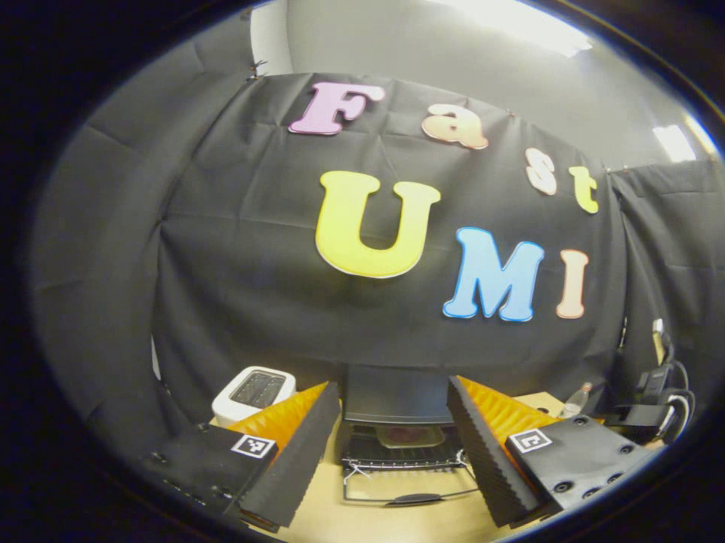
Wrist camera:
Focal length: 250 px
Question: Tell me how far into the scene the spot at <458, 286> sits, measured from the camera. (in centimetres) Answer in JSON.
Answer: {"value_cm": 65.7}

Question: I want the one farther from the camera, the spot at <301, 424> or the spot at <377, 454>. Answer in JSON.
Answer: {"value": "spot at <377, 454>"}

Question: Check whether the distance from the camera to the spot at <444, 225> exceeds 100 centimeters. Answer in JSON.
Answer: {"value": false}

